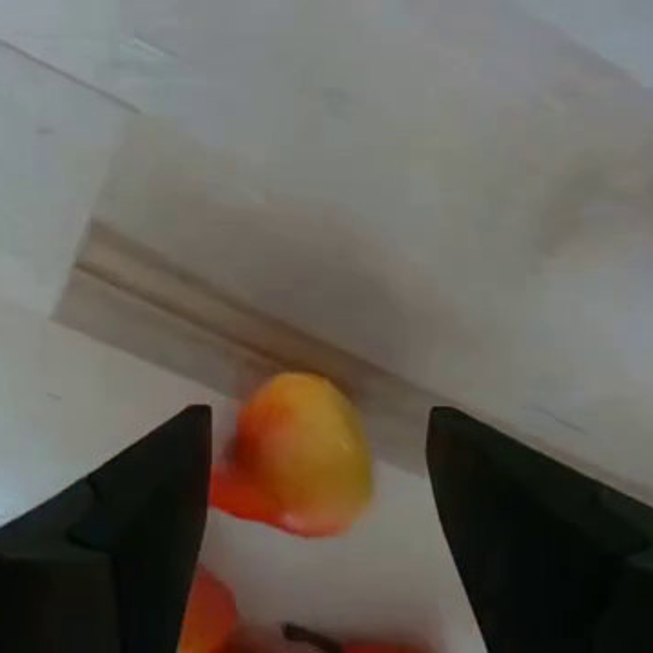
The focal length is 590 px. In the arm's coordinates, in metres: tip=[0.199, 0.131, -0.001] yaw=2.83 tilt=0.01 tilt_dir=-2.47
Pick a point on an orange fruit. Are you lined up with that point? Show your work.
Orange fruit: pixel (303, 452)
Going straight down, the gripper lands at: (323, 430)
Gap right in the picture ~ -0.004 m
Gap up in the picture ~ -0.003 m
Picture right, in the arm's axes = (cos(yaw), sin(yaw)) = (cos(2.83), sin(2.83)) = (-0.952, 0.307)
Picture up, in the arm's axes = (-sin(yaw), cos(yaw)) = (-0.307, -0.952)
Move = gap right * picture right + gap up * picture up = -0.004 * (-0.952, 0.307) + (-0.003) * (-0.307, -0.952) = (0.005, 0.002) m
Target = tip + move = (0.199, 0.131) + (0.005, 0.002) = (0.204, 0.133) m
Length of the move = sqrt(0.005**2 + 0.002**2) = 0.005 m
Lined up (within 0.02 m)? 0.005 < 0.02, so yes
